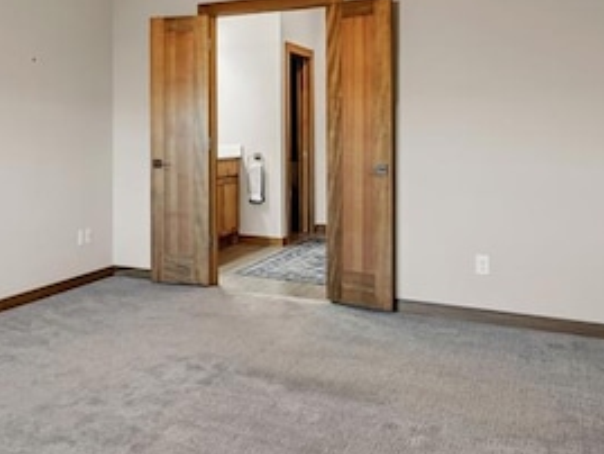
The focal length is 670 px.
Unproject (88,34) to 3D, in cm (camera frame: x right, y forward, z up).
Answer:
(-166, 494, 150)

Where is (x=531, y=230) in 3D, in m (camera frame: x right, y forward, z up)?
(1.33, 4.44, 0.01)

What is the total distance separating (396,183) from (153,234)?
6.21 feet

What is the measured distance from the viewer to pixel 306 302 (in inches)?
191

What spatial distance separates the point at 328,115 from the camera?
15.5 ft

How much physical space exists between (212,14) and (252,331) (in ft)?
7.99

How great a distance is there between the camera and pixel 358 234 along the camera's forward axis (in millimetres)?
4726

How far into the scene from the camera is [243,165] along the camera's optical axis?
7151mm

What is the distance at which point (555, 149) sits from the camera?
4341 millimetres

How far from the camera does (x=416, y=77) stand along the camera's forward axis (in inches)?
179

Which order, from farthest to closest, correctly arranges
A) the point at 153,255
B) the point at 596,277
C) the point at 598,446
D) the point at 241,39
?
the point at 241,39 → the point at 153,255 → the point at 596,277 → the point at 598,446

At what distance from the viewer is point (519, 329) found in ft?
14.7

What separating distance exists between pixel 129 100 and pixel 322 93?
10.6 feet

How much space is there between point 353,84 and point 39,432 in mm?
3007

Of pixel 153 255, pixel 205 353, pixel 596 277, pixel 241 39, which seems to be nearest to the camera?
pixel 205 353

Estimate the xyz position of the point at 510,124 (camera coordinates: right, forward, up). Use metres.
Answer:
(1.24, 4.41, 0.65)

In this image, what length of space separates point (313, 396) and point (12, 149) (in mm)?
2557

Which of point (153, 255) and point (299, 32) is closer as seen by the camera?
point (153, 255)

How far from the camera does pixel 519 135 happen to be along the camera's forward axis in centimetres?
440

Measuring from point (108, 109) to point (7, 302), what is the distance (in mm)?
1785

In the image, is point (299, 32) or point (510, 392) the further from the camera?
point (299, 32)

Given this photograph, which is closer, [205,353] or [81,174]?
[205,353]

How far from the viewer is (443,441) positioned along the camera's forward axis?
2.83m
